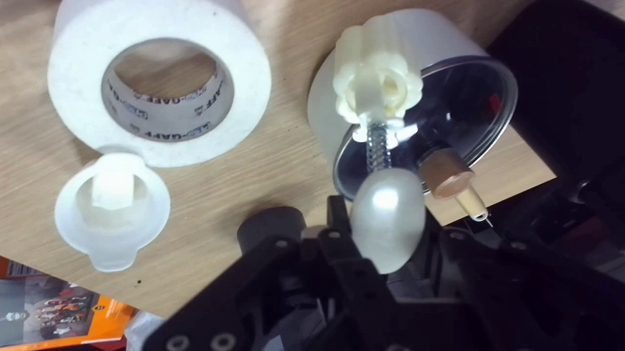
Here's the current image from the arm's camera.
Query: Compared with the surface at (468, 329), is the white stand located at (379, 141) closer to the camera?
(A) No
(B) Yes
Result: A
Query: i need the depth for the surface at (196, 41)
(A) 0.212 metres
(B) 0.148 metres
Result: A
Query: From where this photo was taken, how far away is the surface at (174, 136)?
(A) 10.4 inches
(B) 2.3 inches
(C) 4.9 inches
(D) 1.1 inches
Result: A
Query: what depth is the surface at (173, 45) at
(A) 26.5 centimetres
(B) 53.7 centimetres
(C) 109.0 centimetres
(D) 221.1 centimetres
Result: A
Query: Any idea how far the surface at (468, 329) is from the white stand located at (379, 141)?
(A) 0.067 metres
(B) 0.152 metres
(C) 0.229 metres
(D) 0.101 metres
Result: D
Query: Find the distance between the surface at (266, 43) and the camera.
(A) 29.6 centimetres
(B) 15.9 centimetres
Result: A
